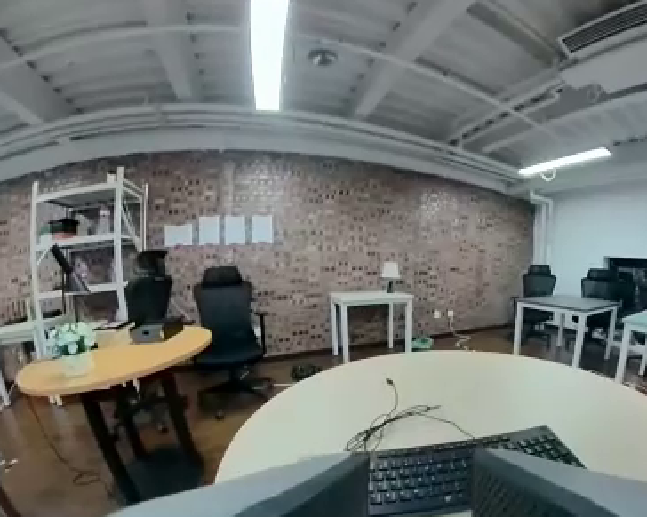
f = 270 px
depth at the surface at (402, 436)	40 cm.
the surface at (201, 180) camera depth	294 cm.
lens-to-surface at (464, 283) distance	352 cm.
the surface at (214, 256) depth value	293 cm.
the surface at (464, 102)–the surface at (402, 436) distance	324 cm.
